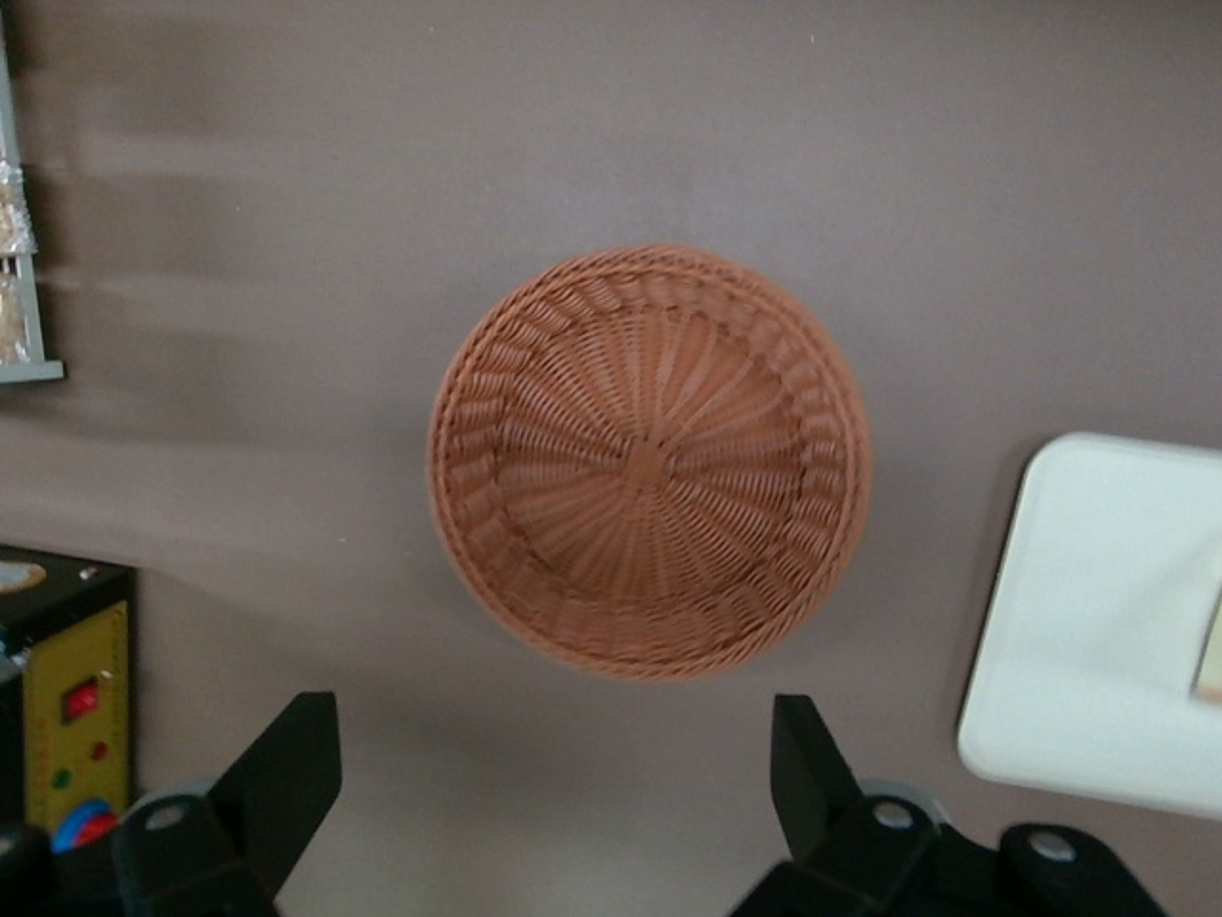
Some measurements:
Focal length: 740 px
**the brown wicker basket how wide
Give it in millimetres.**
290 millimetres

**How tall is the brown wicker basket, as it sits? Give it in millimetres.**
60 millimetres

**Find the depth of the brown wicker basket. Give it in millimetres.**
537 millimetres

